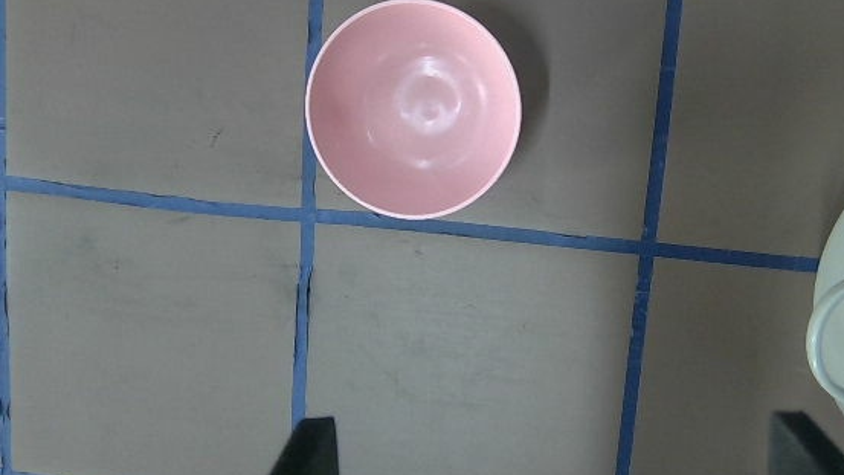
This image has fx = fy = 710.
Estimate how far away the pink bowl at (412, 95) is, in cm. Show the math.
True span ≈ 13.3 cm
Opposite edges: (306, 108), (519, 108)
Apparent span = 519 − 306 = 213 px
Distance = focal length × true span / apparent span = 710 × 13.3 / 213 = 44.3 cm
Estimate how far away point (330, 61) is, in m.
0.440
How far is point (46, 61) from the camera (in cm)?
51.2
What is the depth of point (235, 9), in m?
0.491
